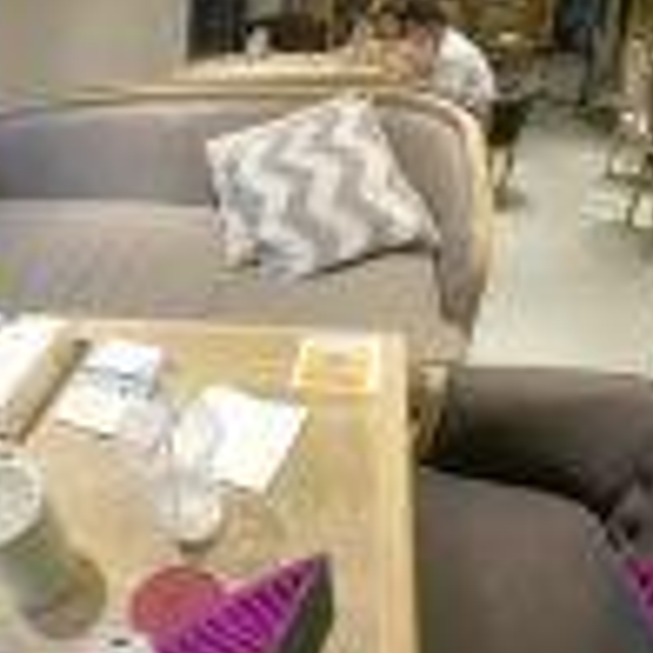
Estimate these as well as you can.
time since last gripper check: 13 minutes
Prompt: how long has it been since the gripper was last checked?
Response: it's been 13 minutes since the last gripper check.

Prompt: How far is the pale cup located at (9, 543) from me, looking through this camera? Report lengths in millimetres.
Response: 362 mm

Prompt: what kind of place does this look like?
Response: a cafe or lounge seating area

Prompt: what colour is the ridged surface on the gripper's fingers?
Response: purple or magenta

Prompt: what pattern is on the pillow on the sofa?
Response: it has a zigzag pattern in grey and white.

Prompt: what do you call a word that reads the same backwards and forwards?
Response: a word like that is called a palindrome.

